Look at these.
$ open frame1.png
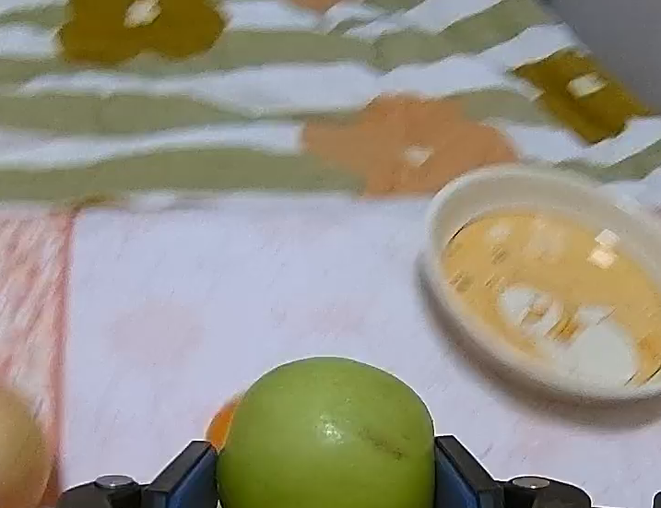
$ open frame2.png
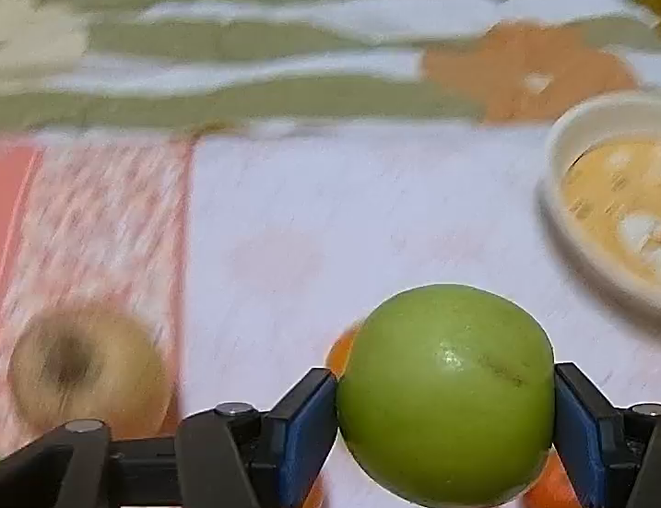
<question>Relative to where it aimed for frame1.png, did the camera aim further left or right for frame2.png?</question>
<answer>Left.</answer>
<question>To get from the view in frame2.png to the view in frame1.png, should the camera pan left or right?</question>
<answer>Right.</answer>
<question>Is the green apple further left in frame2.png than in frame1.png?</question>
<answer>No.</answer>
